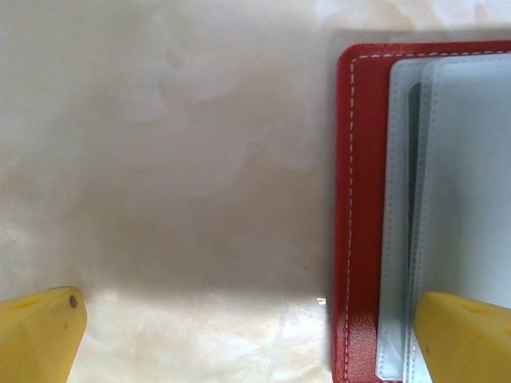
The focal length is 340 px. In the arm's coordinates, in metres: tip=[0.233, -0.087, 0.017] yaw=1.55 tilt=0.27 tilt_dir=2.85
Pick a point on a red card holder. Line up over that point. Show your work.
Red card holder: at (365, 64)
Where the gripper would land: (248, 291)
Error right in the picture ≈ 0.030 m
Error up in the picture ≈ 0.066 m
Picture right, in the arm's axes = (cos(yaw), sin(yaw)) = (cos(1.55), sin(1.55)) = (0.021, 1.000)
Picture up, in the arm's axes = (-sin(yaw), cos(yaw)) = (-1.000, 0.021)
Move = error right × picture right + error up × picture up = 0.030 × (0.021, 1.000) + 0.066 × (-1.000, 0.021) = (-0.065, 0.031) m
New position = tip + move = (0.233, -0.087) + (-0.065, 0.031) = (0.168, -0.056) m
Distance to move = √((-0.065)² + 0.031²) = 0.072 m
Lined up already (within 0.02 m)? 0.072 ≥ 0.02, so no
